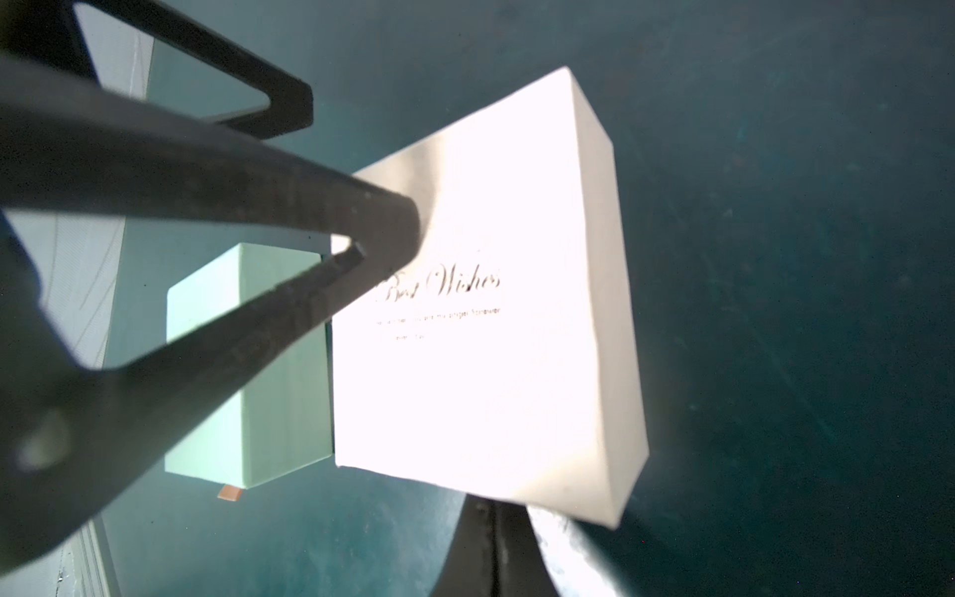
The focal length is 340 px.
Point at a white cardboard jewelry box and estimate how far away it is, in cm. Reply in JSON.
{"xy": [489, 401], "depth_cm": 7.3}
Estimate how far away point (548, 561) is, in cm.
10.2
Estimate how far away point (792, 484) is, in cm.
7.4
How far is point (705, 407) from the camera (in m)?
0.084
